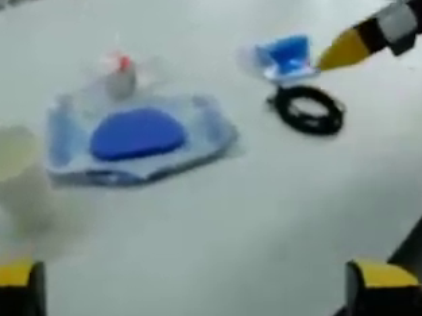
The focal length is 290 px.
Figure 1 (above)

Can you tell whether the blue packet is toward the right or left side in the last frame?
Right.

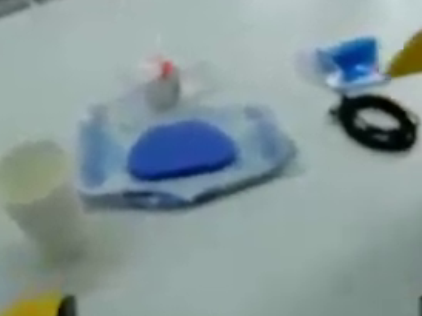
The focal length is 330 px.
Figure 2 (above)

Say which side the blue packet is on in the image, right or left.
Right.

